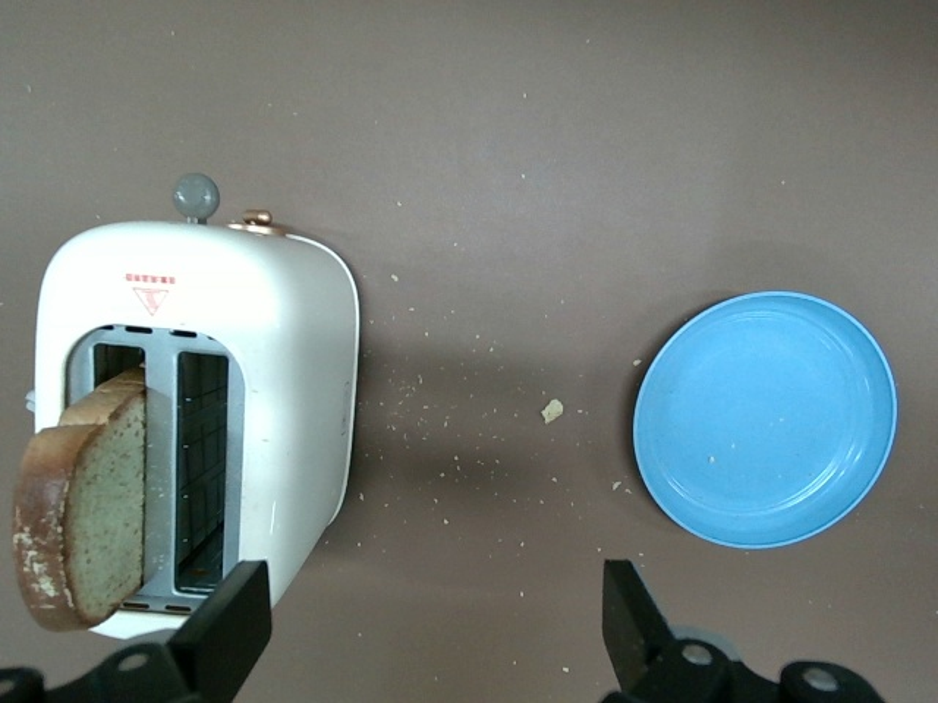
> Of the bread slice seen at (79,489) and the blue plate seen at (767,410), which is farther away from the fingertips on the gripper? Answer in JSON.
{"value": "blue plate"}
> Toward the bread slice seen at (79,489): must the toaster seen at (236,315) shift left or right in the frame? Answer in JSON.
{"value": "left"}
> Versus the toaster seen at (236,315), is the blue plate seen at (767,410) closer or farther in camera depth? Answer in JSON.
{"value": "farther"}
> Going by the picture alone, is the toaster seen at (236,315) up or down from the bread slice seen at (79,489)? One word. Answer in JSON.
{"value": "up"}
